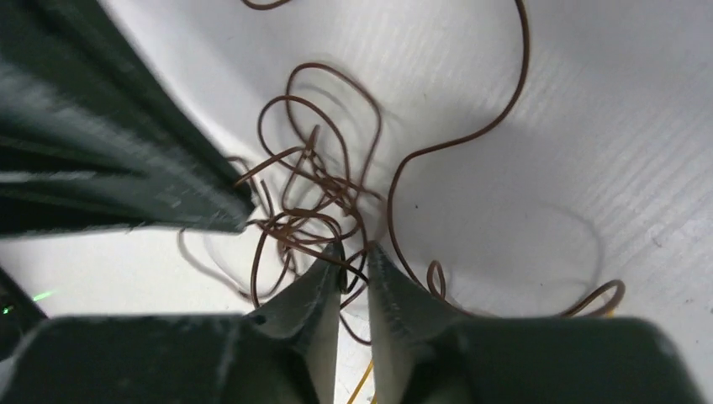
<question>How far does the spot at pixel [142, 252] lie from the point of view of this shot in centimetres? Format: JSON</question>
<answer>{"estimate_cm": 24.2}</answer>
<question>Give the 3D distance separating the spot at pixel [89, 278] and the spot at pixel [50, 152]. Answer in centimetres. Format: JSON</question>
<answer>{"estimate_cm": 26.2}</answer>
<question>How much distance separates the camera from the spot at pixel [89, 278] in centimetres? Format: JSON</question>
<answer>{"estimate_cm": 29.5}</answer>
